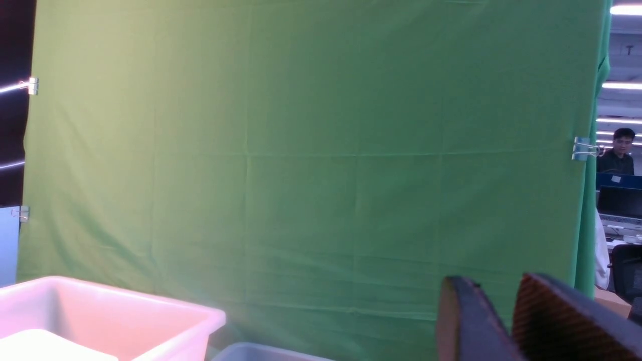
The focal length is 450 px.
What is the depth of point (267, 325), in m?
0.763
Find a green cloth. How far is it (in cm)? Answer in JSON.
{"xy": [311, 151], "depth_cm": 71.6}
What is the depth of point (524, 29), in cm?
61.3
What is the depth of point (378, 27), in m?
0.674
